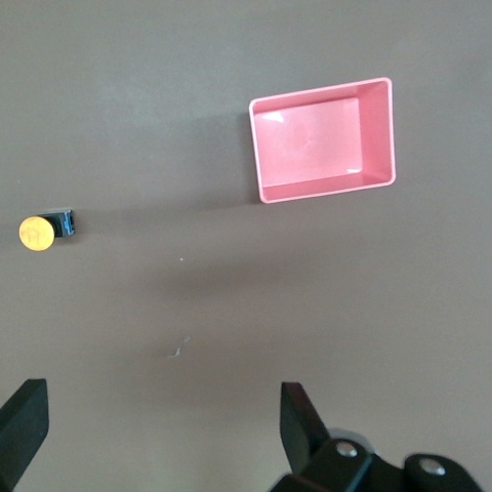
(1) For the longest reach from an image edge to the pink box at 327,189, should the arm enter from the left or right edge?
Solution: left
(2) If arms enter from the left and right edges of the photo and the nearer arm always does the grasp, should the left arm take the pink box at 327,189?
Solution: no
